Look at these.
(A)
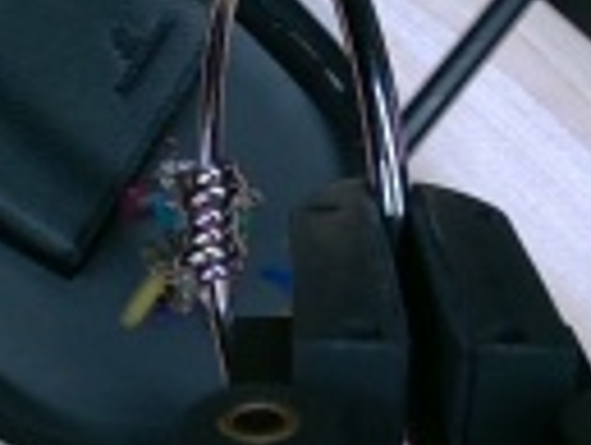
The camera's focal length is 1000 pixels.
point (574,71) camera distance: 13in
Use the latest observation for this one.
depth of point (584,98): 13in
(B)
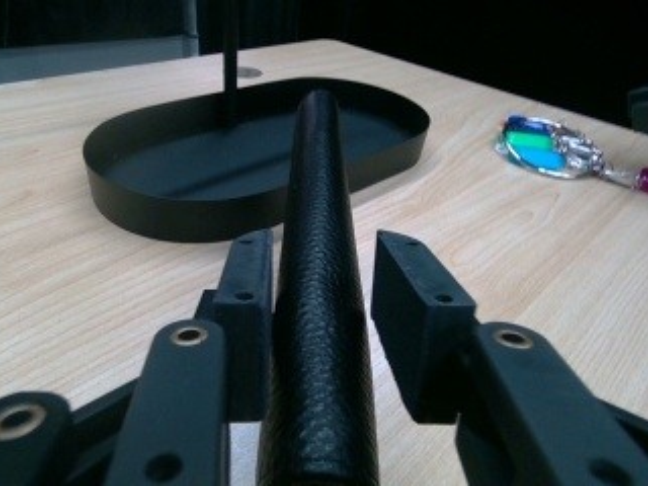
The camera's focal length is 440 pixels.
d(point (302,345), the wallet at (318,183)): 4in
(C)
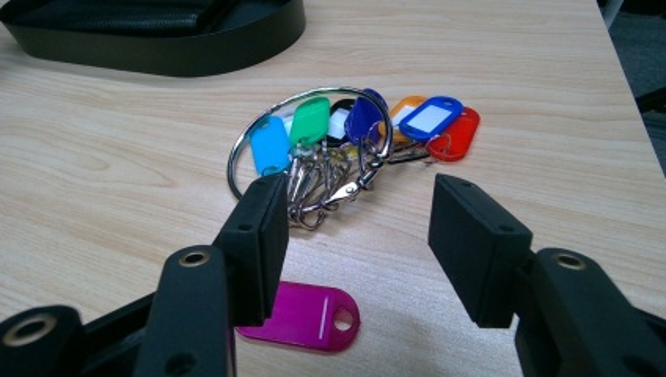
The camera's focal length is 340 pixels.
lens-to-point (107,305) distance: 5in
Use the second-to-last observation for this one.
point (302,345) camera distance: 3in
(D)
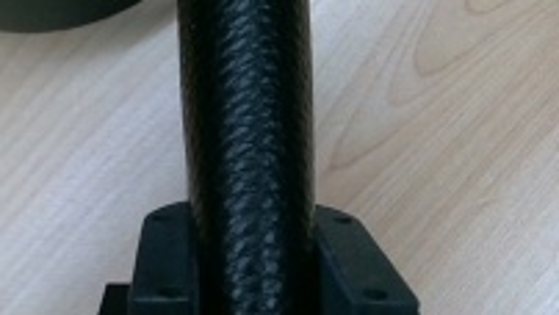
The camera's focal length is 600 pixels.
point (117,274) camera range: 8in
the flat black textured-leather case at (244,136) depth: 4in
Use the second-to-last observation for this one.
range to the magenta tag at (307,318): 5in
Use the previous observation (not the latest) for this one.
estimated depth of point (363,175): 6in
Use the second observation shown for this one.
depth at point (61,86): 17in
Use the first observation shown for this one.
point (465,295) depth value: 3in
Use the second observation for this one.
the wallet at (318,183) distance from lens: 7in
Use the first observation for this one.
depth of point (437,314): 3in
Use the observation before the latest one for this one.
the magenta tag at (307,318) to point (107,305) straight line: 3in
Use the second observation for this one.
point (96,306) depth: 8in
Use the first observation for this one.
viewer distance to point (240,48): 13in
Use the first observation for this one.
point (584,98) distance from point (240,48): 5in
